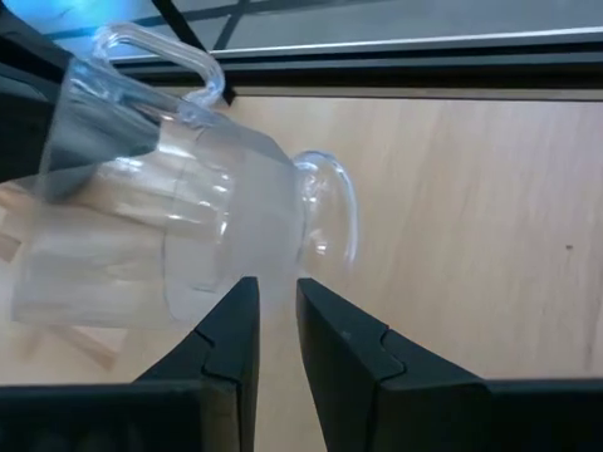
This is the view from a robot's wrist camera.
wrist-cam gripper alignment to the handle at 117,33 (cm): left: 5 and up: 7
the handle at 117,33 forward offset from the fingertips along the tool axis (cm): 5
